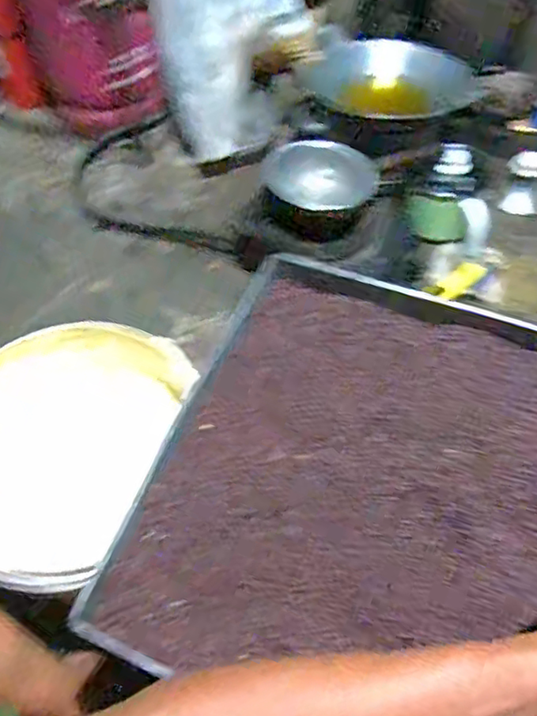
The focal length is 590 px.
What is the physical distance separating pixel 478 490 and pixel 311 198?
0.828 meters

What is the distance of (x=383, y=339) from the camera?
67.1cm

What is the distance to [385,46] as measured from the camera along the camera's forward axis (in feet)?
4.556

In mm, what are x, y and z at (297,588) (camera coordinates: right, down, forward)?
(27, 209, 521)

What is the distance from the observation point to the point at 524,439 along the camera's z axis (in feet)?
2.015

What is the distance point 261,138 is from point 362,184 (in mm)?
389

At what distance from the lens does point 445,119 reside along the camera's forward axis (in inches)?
58.23

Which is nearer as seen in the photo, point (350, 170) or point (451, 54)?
point (350, 170)

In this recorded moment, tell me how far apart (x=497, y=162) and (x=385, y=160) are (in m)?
0.380

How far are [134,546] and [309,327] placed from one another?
11.75 inches

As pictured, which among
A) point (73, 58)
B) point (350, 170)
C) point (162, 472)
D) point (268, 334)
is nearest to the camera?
point (162, 472)

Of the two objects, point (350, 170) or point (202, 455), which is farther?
point (350, 170)

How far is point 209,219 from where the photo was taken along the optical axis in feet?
4.382

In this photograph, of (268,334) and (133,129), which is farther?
(133,129)

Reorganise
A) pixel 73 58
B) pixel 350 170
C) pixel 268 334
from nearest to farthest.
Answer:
pixel 268 334 < pixel 350 170 < pixel 73 58

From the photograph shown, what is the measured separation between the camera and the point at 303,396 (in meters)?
0.630

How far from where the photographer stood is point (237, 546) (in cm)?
53.9

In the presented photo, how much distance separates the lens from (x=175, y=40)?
1.417 metres

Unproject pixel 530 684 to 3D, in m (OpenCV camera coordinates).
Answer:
(0.150, 0.187, 0.325)

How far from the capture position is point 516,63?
1.476 metres

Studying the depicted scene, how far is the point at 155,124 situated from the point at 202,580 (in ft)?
4.266

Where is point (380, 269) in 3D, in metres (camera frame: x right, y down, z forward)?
(0.233, -0.182, 1.256)

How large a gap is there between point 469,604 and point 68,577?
0.390 meters
